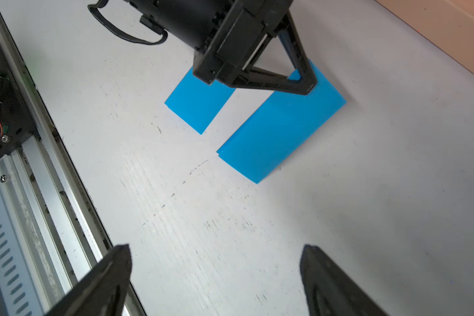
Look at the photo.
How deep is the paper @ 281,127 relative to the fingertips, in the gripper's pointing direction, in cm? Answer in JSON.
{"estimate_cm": 13}
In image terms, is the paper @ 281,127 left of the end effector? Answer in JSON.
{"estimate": false}
